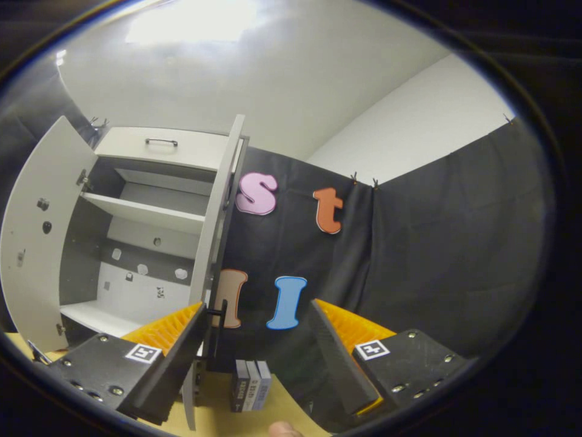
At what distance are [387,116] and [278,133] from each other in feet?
4.32

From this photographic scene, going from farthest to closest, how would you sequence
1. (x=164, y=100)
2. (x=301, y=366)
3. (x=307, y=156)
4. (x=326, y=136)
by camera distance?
(x=307, y=156), (x=326, y=136), (x=164, y=100), (x=301, y=366)

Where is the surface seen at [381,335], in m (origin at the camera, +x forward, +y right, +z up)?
(0.086, 0.057, -0.075)

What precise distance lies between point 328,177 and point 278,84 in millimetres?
1258

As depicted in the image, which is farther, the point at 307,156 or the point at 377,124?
the point at 307,156

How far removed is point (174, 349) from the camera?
66mm

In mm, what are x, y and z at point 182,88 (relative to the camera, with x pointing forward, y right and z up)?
(1338, -1011, 1524)

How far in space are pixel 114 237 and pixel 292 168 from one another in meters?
0.95

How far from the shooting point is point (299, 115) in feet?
6.17

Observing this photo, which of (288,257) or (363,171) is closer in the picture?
(288,257)

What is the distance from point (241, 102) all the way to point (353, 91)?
3.776 ft

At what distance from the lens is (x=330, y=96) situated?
1581mm

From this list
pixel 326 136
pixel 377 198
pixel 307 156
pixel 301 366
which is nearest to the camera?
pixel 301 366

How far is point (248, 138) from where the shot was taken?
0.61 m

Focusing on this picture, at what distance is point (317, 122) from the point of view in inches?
77.70

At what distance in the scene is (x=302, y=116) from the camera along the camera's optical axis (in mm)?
1897

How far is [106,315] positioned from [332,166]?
220.3 cm

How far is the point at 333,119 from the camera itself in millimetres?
1899

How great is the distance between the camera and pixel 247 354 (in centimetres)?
68.1

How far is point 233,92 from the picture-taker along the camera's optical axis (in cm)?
152.0

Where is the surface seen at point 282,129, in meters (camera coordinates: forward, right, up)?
(2.115, -0.063, 1.193)

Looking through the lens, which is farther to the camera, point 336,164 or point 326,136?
point 326,136

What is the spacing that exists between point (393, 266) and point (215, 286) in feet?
2.67
